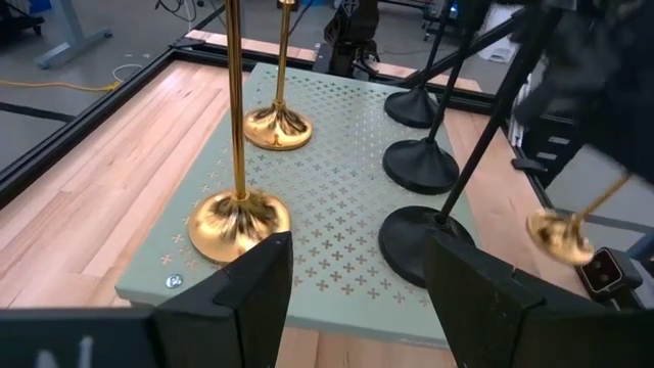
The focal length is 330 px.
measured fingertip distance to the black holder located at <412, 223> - 140 millimeters
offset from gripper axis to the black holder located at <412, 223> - 49 millimeters to the right, 51 millimeters down
